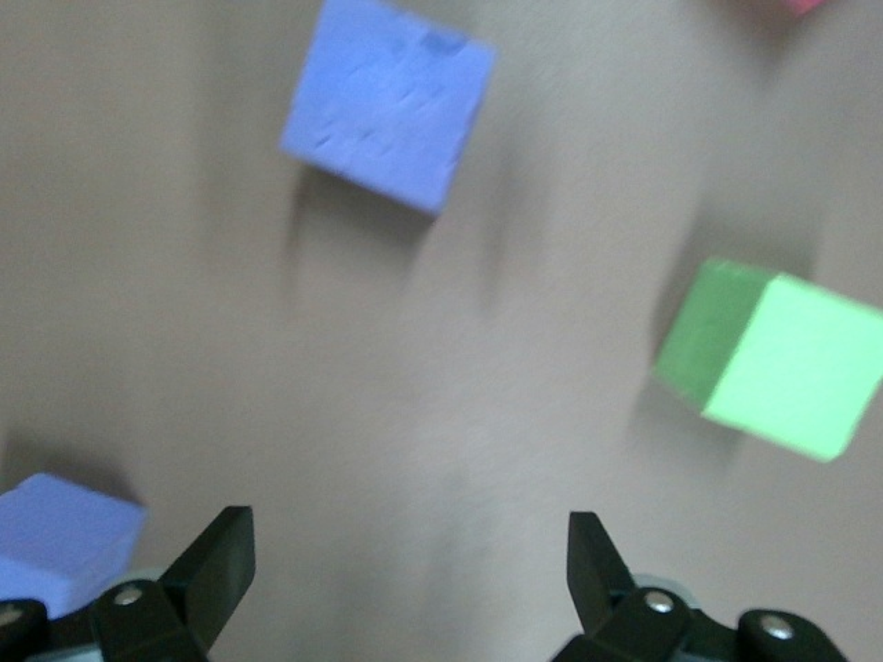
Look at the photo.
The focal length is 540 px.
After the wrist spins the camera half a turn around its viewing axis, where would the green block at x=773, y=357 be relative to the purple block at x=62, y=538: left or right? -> left
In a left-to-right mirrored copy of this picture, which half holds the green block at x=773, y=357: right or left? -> left
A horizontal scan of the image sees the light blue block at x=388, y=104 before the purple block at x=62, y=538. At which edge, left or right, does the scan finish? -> left
